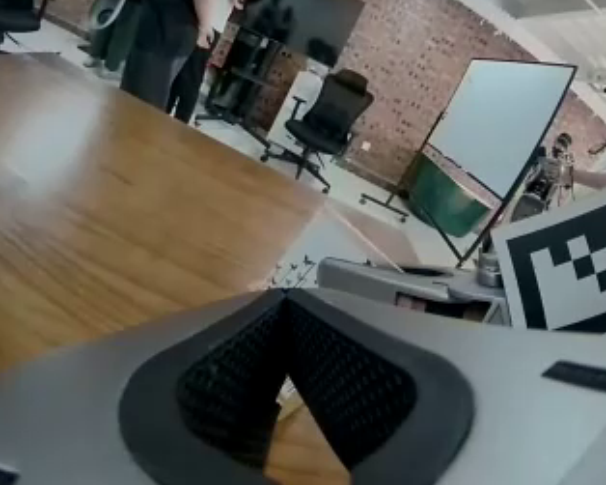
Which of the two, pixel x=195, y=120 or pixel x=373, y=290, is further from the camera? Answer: pixel x=195, y=120
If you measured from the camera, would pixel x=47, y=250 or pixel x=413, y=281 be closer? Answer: pixel x=413, y=281
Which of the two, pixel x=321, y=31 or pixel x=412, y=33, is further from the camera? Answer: pixel x=412, y=33
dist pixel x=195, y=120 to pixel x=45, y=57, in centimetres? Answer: about 203 cm
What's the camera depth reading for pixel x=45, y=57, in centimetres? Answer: about 45 cm
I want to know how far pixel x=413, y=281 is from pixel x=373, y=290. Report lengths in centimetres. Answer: about 3 cm
